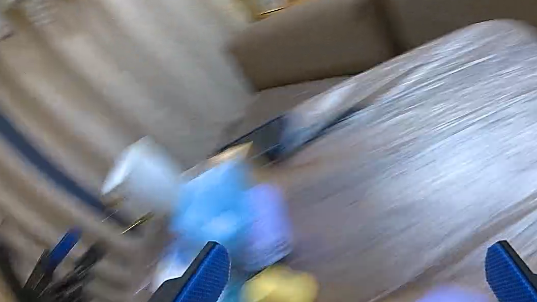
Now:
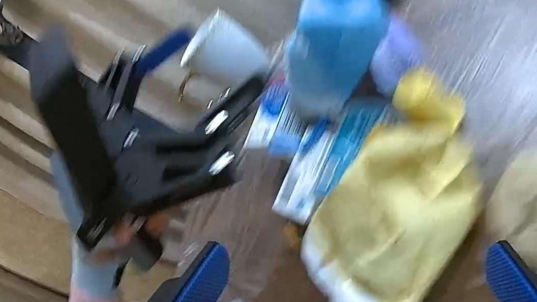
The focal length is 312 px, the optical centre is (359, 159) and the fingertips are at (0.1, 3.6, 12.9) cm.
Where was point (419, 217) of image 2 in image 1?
out of view
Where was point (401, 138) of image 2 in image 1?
out of view
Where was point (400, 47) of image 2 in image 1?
[273, 225]
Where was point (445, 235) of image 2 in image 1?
out of view
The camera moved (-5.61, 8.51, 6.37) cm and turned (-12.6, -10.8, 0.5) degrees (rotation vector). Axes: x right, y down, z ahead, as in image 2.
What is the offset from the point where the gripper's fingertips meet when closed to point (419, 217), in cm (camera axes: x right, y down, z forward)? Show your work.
Same point in image 1: out of view, so can't triangulate
Estimated depth ≈ 14.6 cm
Right of the camera = (x - centre x) * depth / focal length = (419 - 359) * 14.6 / 312 = 2.8 cm
Down from the camera = (y - centre y) * depth / focal length = (217 - 159) * 14.6 / 312 = 2.7 cm
Offset = (right, down, depth) - fingertips = (2.8, 2.7, 14.6) - (0.1, 3.6, 12.9) = (2.7, -0.9, 1.7) cm
Between the fingers? no
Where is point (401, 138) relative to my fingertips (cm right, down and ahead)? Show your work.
Same point in image 1: out of view, so can't triangulate
Estimated depth ≈ 16.1 cm
Right of the camera = (x - centre x) * depth / focal length = (401 - 359) * 16.1 / 312 = 2.2 cm
Down from the camera = (y - centre y) * depth / focal length = (138 - 159) * 16.1 / 312 = -1.1 cm
Offset = (right, down, depth) - fingertips = (2.2, -1.1, 16.1) - (0.1, 3.6, 12.9) = (2.1, -4.7, 3.2) cm
Between the fingers? no
